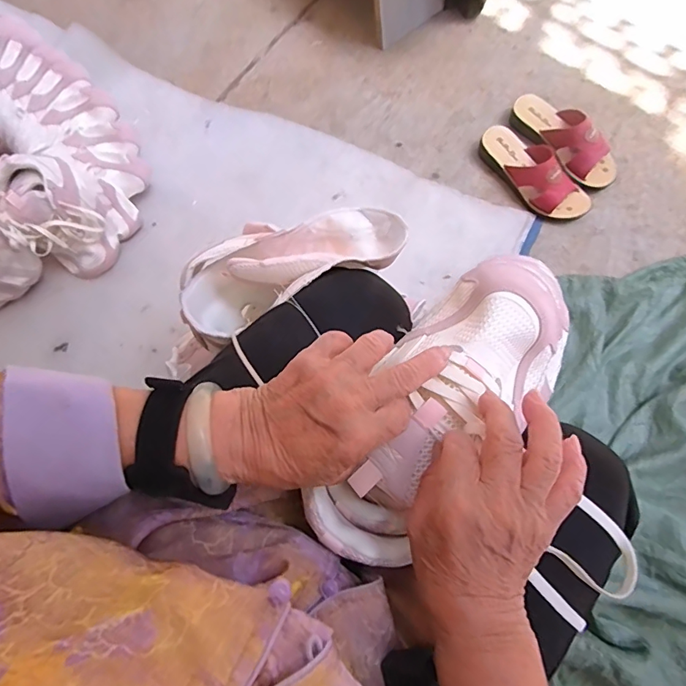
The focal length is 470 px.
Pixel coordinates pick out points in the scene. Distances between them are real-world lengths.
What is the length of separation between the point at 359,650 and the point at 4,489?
0.737 feet

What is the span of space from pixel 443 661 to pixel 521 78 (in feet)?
3.455

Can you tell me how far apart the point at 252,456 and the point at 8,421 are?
12.5 cm

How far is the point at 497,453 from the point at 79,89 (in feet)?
3.010

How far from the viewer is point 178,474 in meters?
0.271

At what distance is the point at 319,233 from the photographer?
490 millimetres

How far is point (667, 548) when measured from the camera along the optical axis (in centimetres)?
68.5

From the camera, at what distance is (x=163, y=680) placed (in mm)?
164

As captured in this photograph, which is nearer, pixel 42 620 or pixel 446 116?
pixel 42 620

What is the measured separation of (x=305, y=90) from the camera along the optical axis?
951 millimetres

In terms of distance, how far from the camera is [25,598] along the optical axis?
0.191 m

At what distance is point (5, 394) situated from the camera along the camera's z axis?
24.5 centimetres

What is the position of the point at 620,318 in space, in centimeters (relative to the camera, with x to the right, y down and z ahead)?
(46.6, -4.2, 79.1)

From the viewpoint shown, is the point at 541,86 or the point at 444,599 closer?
the point at 444,599

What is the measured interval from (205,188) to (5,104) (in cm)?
33.6

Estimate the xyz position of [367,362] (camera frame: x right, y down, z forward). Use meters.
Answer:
(0.015, 0.012, 0.291)

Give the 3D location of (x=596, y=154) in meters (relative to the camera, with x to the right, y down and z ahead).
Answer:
(0.452, -0.335, 0.838)

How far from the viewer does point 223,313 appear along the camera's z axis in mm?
537

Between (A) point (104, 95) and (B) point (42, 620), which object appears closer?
(B) point (42, 620)

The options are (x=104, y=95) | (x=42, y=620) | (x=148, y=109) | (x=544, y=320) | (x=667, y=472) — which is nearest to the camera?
(x=42, y=620)

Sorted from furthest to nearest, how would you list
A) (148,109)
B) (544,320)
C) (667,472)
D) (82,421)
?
(148,109) → (667,472) → (544,320) → (82,421)

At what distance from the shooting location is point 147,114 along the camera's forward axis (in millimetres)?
915

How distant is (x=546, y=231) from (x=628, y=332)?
22.3cm
